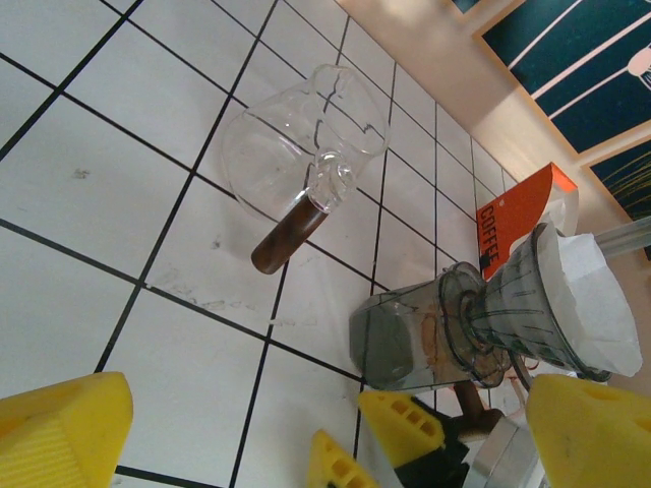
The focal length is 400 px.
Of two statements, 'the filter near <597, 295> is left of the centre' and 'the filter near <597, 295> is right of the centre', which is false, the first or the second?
The first.

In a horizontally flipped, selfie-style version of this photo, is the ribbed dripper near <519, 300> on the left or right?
Left.

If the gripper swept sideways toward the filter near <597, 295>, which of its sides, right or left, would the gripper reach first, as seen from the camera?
Left.

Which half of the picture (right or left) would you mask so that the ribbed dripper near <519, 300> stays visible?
Left.

